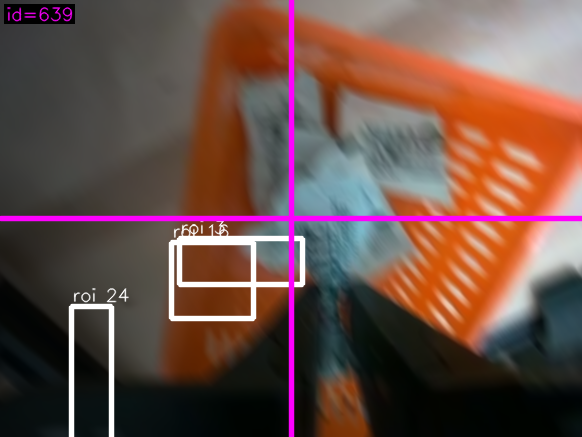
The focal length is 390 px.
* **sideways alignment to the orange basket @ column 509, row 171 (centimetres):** 6 to the right
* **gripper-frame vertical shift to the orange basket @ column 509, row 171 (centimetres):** 3 up
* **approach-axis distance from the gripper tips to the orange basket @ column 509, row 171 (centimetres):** 4
